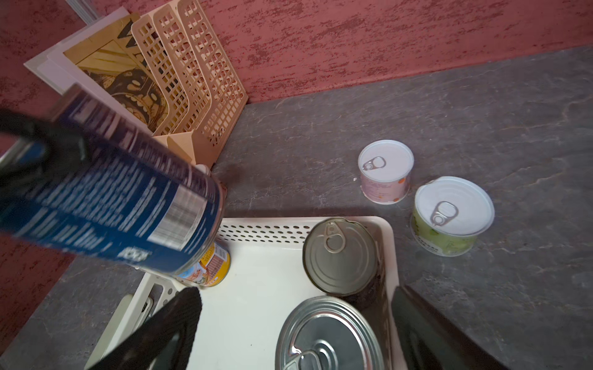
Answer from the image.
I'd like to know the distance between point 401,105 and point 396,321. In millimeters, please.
Around 453 millimeters.
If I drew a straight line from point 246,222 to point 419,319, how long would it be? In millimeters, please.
Around 257 millimeters.
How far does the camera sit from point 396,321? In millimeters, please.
Around 92 millimeters.
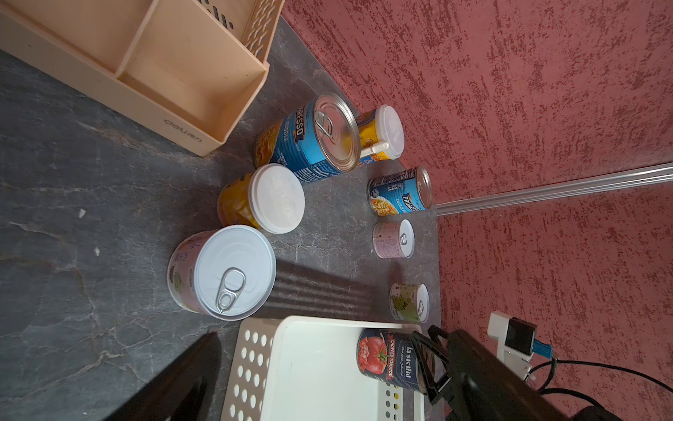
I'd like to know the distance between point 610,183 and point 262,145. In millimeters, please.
Around 961 millimeters.
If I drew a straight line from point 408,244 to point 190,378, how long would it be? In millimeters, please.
Around 477 millimeters.
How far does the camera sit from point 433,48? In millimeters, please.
Around 435 millimeters.
